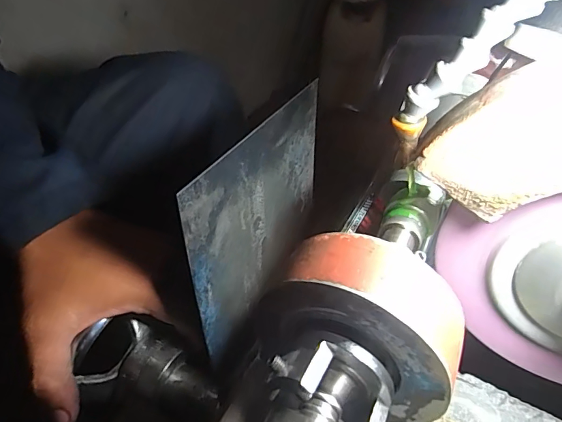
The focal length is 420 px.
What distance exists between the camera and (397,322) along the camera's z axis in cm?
14.3

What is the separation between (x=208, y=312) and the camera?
11.16 inches

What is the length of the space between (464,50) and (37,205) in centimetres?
27.3

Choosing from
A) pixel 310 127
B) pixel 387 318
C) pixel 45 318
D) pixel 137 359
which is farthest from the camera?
pixel 310 127

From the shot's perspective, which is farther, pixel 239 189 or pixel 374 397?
pixel 239 189

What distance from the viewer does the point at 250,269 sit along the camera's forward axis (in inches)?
12.78

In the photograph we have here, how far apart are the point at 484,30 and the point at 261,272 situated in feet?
0.762

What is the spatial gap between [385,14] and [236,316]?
192.6cm

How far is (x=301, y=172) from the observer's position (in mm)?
359

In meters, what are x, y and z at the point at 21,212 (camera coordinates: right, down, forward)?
(-0.171, 0.001, 0.281)

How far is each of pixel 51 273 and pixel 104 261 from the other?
31mm

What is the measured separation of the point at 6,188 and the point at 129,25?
0.825m

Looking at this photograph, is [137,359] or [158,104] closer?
[137,359]

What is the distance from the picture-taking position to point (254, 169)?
281mm

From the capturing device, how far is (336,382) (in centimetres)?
15.8

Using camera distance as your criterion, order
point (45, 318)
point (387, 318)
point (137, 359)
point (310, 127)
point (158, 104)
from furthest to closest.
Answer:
point (158, 104) > point (310, 127) > point (137, 359) > point (45, 318) > point (387, 318)

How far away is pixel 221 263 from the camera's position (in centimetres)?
27.9

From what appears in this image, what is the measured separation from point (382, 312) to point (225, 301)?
0.178m

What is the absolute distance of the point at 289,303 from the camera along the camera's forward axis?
168 mm

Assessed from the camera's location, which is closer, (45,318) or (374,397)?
(374,397)

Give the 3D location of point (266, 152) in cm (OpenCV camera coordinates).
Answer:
(-1.0, -4.0, 29.2)

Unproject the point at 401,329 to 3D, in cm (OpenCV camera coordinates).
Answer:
(4.1, 4.0, 14.4)

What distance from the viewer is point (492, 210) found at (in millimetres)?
195
